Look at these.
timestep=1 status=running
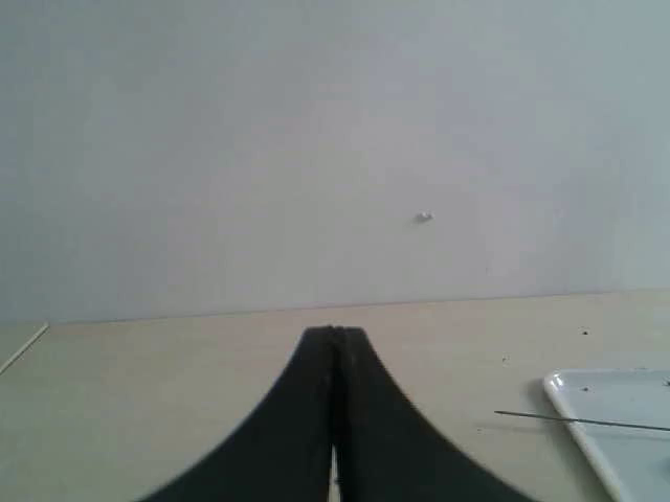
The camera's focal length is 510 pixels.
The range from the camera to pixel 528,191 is 65 cm.
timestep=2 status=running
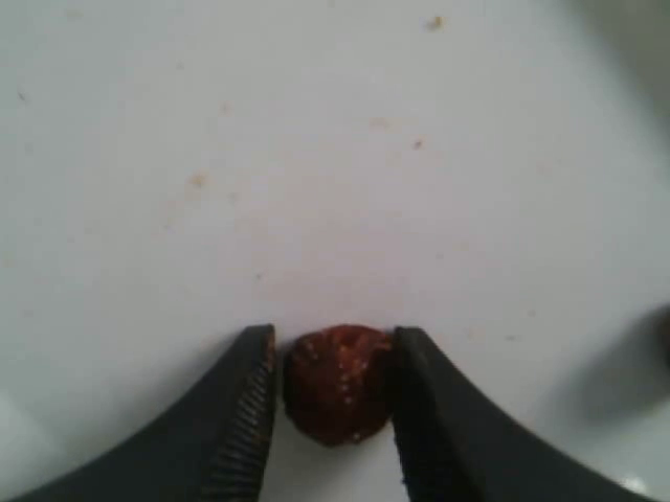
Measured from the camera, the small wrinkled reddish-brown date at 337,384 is 11 cm away.
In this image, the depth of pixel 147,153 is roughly 11 cm.
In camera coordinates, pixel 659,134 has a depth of 11 cm.
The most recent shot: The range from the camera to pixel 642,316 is 12 cm.
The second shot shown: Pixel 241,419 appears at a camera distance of 9 cm.
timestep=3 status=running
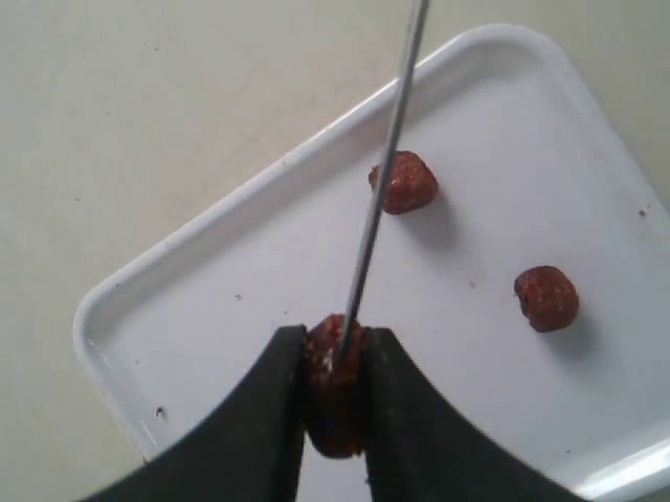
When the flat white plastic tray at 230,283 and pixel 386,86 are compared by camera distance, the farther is the flat white plastic tray at 230,283.
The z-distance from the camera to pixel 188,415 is 26 cm.
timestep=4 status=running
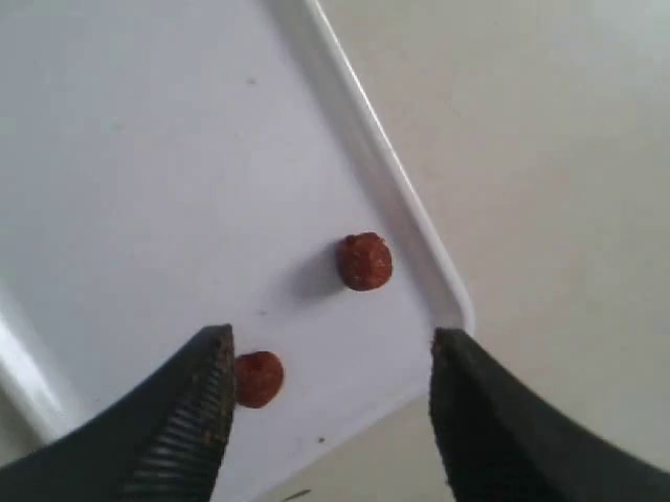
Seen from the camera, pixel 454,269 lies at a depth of 26 cm.
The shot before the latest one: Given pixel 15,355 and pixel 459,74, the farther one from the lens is pixel 15,355.
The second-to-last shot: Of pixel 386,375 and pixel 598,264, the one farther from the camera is pixel 598,264.
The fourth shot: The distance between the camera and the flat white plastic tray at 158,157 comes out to 23 cm.
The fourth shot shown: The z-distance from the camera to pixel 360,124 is 24 cm.
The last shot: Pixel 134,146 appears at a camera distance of 22 cm.
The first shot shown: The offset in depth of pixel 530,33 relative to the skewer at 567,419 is 12 cm.
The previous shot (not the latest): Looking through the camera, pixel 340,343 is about 11 cm away.
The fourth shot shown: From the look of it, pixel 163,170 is 23 cm from the camera.
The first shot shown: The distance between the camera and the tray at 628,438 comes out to 44 cm.
